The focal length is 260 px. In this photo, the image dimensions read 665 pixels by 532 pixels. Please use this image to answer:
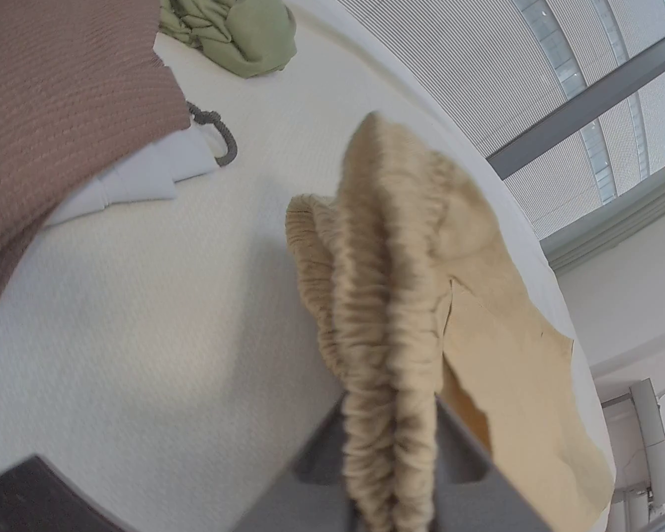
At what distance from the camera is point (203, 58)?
12.5 cm

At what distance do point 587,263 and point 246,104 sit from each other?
2.282 m

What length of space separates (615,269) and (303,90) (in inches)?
88.00

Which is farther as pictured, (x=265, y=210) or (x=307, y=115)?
(x=307, y=115)

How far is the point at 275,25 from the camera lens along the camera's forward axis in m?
0.128

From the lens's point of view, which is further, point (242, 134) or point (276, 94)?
point (276, 94)

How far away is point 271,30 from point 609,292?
7.332 feet

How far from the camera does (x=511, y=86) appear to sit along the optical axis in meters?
0.883

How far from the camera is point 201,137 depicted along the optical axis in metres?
0.098

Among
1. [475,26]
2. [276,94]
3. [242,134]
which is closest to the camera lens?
[242,134]

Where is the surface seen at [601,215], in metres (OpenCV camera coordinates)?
(1.702, -0.315, 1.067)

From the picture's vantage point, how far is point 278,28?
0.130m

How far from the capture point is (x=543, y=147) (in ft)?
3.126

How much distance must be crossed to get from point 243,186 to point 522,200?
1.683 m

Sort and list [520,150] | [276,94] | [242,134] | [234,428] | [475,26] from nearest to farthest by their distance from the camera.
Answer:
[234,428], [242,134], [276,94], [475,26], [520,150]

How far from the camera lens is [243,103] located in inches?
4.98

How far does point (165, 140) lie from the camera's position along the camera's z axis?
0.083 metres

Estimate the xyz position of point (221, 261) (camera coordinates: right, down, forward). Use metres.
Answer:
(-0.038, -0.001, 0.086)

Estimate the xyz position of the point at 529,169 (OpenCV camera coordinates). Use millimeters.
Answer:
(1069, -536, 1100)

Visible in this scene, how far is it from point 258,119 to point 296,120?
1.19 inches

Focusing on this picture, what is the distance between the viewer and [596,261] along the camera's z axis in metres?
1.277

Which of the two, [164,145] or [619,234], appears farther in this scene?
[619,234]

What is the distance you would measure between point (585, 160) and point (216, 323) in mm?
1828
